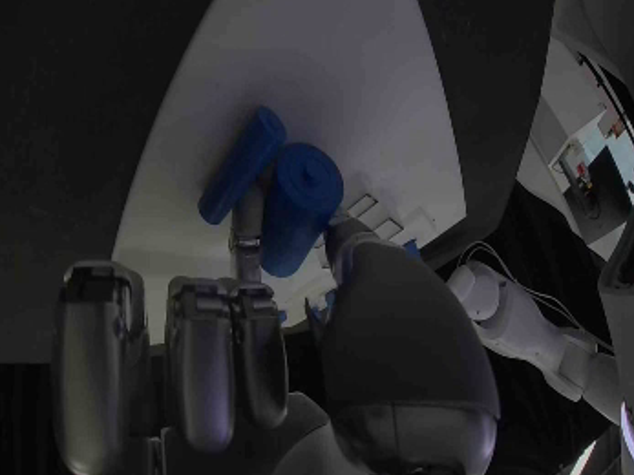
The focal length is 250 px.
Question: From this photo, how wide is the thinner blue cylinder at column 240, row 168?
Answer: 1.5 cm

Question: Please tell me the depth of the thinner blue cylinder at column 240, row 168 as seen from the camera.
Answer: 9.2 cm

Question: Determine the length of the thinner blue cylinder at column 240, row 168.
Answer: 5.0 cm

